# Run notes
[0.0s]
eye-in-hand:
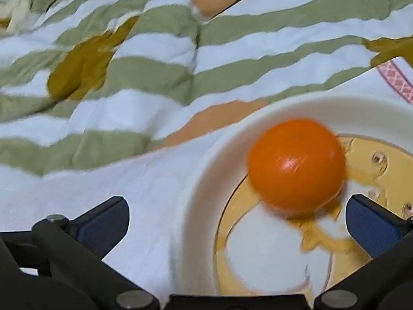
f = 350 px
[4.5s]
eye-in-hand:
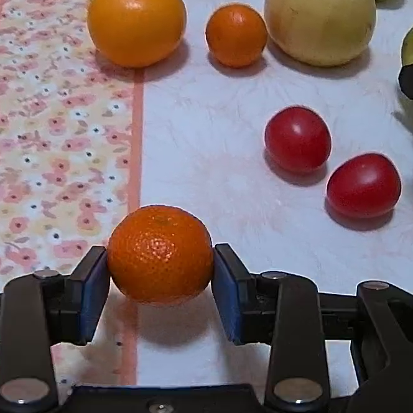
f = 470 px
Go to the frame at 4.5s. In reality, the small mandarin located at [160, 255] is 3.2 cm wide.
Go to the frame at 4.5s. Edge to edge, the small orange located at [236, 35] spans 3.6 cm.
